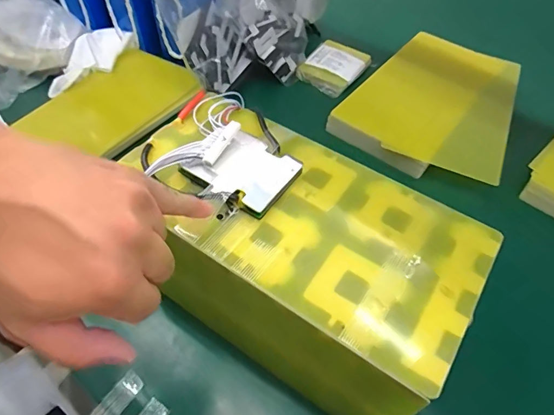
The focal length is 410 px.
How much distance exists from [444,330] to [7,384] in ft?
1.681

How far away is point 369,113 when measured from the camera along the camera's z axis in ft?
1.863

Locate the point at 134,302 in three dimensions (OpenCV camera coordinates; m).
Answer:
(-0.068, 0.045, 0.191)

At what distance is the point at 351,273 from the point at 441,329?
0.207ft

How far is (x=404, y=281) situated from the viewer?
27.0cm

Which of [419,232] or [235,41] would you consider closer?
[419,232]

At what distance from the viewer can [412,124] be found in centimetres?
56.3

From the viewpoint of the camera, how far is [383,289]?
0.267m

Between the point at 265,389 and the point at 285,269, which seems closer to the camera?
the point at 285,269

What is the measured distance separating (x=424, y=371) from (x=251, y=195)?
0.516ft

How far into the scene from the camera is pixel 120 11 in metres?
0.625

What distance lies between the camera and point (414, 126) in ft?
1.841

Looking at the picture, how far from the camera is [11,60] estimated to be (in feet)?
1.886

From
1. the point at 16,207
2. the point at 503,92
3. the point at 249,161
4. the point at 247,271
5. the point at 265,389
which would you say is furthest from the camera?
the point at 503,92

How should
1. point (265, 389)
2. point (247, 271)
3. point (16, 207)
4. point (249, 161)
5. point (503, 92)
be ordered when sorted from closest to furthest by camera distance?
point (16, 207), point (247, 271), point (249, 161), point (265, 389), point (503, 92)

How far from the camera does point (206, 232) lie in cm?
28.7

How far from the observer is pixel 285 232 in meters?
0.291

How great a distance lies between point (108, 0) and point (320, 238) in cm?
54.3

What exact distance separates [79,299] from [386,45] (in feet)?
2.453

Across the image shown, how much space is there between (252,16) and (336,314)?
19.33 inches

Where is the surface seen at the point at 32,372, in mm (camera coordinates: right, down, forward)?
(-304, 207, 498)

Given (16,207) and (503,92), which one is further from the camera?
(503,92)

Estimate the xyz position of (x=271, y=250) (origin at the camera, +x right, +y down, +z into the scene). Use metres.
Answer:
(-0.004, 0.030, 0.281)
